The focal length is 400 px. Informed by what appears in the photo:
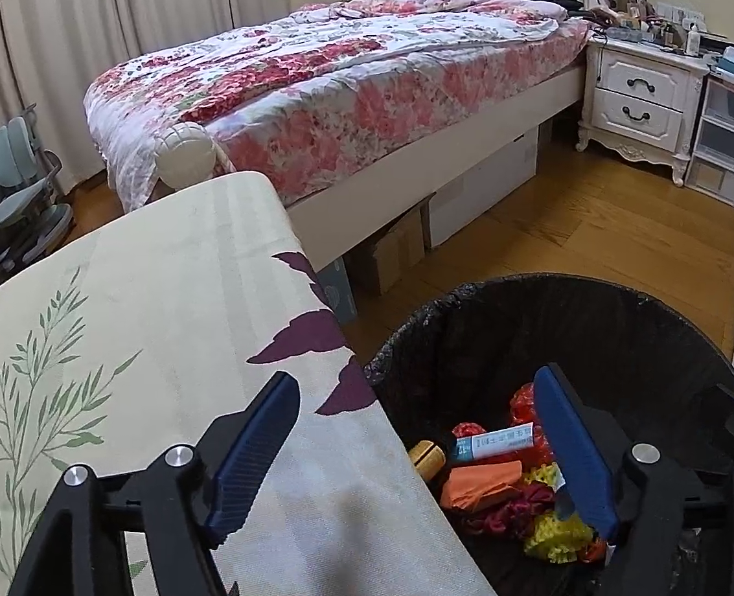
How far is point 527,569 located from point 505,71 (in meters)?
1.145

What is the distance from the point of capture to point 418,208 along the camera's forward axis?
1.043m

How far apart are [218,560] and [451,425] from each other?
0.235m

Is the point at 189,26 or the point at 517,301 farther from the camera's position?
the point at 189,26

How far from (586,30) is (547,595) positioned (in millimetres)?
1794

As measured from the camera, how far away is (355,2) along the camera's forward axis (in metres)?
1.631

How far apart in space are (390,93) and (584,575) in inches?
32.02

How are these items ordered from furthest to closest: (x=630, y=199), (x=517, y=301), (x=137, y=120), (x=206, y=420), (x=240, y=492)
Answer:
(x=630, y=199), (x=137, y=120), (x=517, y=301), (x=206, y=420), (x=240, y=492)

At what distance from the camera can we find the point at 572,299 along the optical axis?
27.7 centimetres

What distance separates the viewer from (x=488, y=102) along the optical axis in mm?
959

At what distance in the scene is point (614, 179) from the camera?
1357 mm

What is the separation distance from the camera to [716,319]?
0.801m

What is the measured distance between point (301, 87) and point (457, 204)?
0.683 metres

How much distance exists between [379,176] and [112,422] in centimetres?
75.4

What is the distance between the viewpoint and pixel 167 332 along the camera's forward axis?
0.204 metres

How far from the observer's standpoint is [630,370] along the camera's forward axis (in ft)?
0.838

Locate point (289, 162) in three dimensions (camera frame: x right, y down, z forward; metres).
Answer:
(-0.138, -0.230, 0.650)

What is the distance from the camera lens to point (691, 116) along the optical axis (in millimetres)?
1055

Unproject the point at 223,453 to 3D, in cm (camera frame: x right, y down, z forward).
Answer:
(-3.2, 3.4, 7.8)

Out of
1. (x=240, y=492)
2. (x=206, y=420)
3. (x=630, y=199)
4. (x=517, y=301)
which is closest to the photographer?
(x=240, y=492)

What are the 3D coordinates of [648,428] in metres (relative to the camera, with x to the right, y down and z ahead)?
(0.211, 0.105, 0.236)

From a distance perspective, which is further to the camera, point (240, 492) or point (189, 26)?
point (189, 26)

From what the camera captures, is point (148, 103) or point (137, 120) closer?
point (137, 120)
